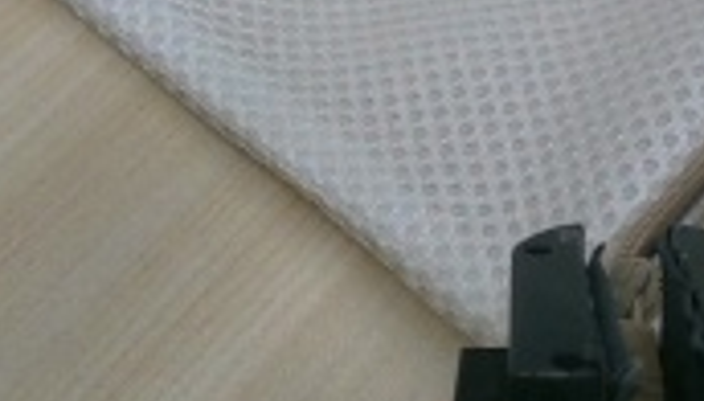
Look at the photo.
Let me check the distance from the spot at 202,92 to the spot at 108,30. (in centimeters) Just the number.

2.4

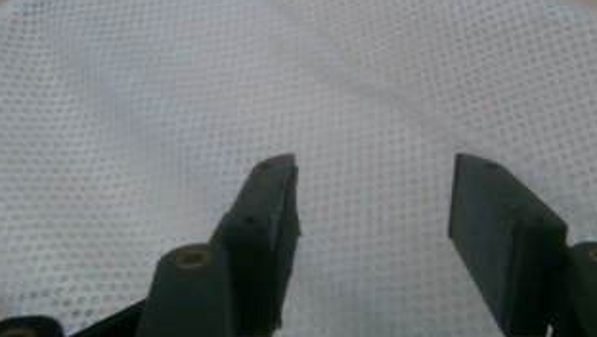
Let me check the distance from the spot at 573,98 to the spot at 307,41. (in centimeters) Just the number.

12.0

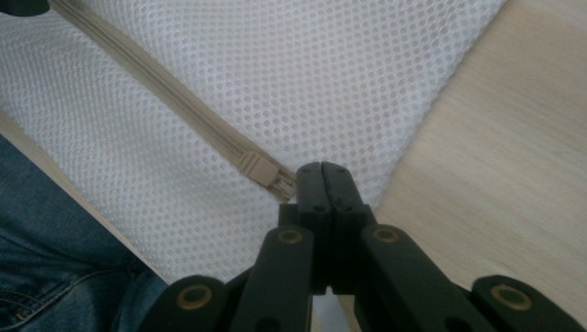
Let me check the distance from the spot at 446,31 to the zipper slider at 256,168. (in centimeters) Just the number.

9.7

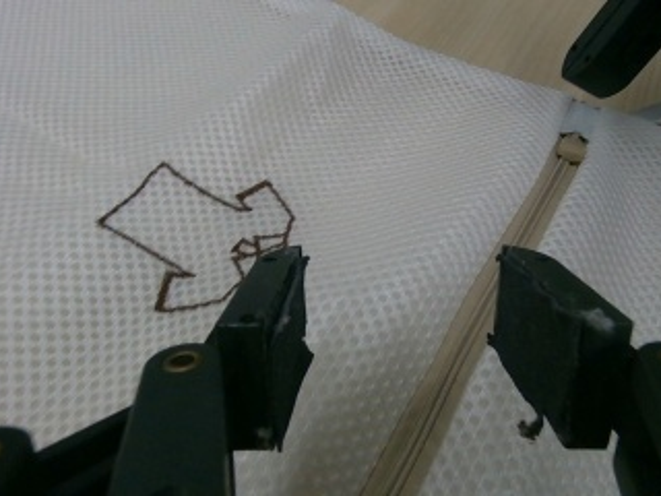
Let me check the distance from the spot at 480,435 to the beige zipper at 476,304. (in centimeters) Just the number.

4.3

